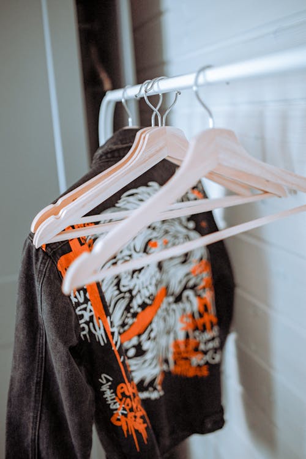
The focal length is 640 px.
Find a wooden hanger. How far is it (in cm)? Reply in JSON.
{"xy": [120, 177], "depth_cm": 96.5}
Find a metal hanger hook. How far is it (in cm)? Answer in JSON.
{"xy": [199, 98], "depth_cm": 90.5}
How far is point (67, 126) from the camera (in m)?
1.32
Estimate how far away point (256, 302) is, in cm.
126.0
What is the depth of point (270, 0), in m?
1.06
